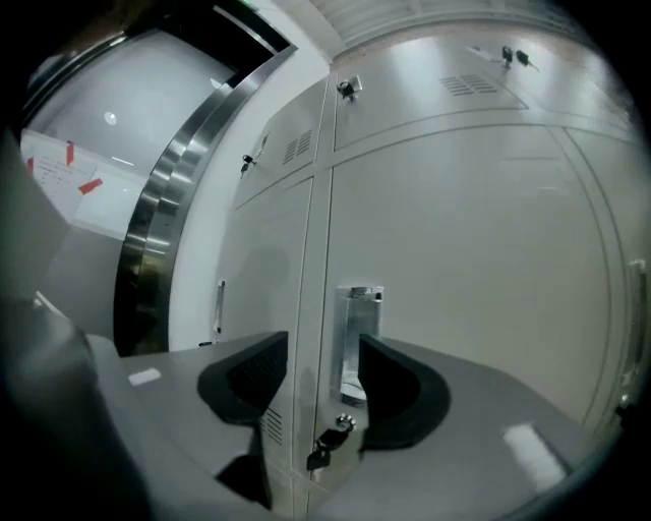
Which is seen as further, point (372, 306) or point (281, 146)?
point (281, 146)

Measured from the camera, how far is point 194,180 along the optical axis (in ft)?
0.947

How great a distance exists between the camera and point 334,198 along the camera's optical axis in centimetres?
16.2

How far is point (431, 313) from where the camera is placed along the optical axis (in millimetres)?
89

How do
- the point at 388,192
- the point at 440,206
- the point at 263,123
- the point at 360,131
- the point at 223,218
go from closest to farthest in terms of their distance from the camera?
the point at 440,206
the point at 388,192
the point at 360,131
the point at 223,218
the point at 263,123

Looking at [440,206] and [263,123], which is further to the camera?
[263,123]

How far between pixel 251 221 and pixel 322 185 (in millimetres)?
162

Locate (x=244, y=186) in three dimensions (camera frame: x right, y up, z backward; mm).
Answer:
(-209, 184, -346)

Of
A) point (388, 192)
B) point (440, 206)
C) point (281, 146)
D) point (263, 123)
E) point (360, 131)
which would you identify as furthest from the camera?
point (263, 123)

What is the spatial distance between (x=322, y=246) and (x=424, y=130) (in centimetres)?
16.4

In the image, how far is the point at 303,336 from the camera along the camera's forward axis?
0.474 ft

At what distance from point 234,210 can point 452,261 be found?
1.401 feet

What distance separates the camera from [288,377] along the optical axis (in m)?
0.143

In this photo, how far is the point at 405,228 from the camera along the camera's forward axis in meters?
0.113

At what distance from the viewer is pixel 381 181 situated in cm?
13.3

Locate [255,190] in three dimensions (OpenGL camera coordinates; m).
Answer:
(-0.149, 0.144, -0.294)

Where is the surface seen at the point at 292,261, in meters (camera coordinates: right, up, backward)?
(-0.039, -0.003, -0.177)

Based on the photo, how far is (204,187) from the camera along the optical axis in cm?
32.6

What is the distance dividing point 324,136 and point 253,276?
244 millimetres

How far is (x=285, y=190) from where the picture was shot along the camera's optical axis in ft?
0.734

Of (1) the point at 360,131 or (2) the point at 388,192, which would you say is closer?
(2) the point at 388,192

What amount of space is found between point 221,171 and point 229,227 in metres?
0.190

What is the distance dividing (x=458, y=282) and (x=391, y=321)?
2.14 inches
